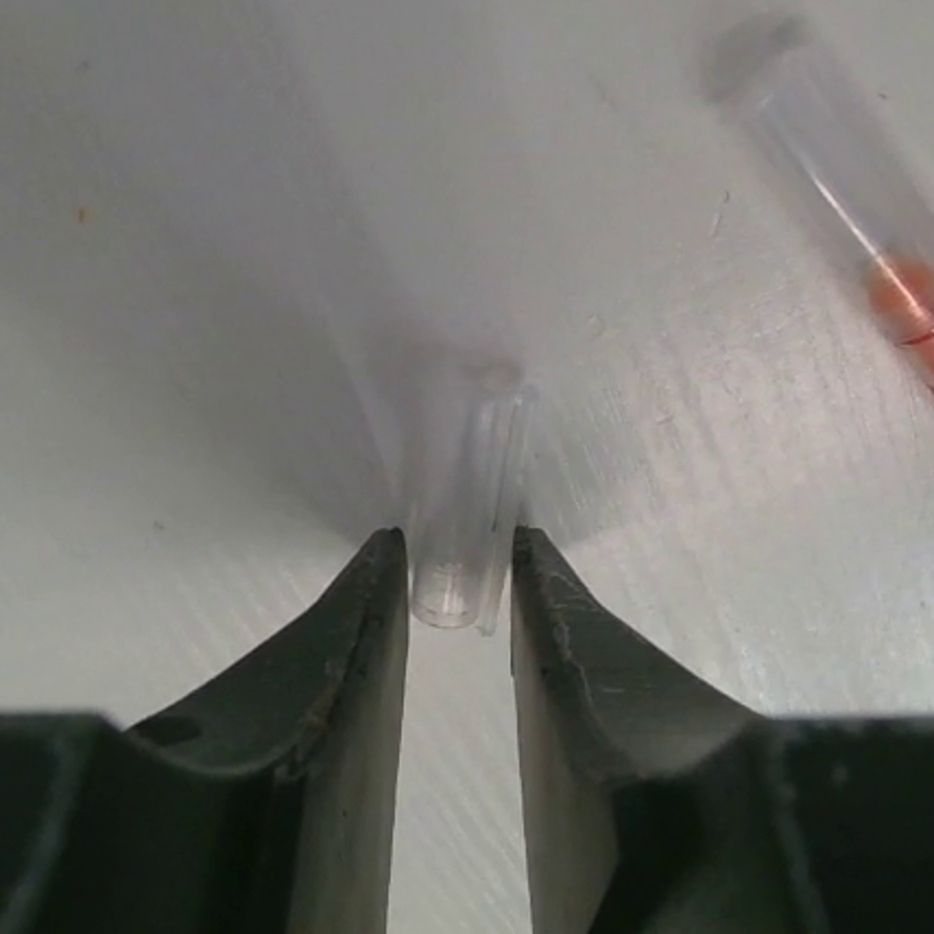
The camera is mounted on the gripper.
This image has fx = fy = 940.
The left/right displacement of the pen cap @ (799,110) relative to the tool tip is 1.8 in to the right.
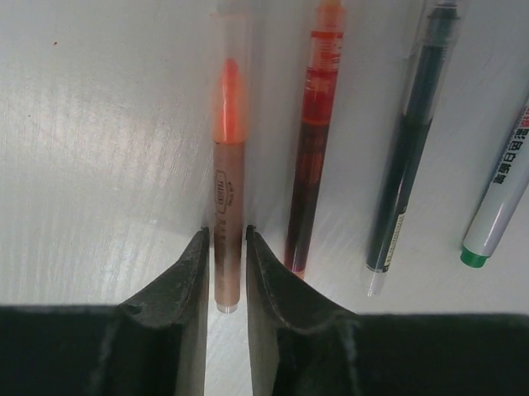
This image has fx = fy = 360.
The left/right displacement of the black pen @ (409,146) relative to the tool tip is 2.5 in to the right.
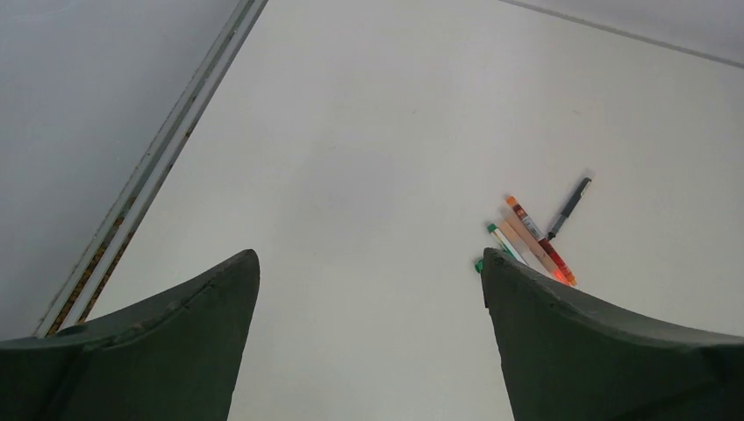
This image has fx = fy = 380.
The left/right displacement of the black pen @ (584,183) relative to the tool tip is 10.1 in to the right.
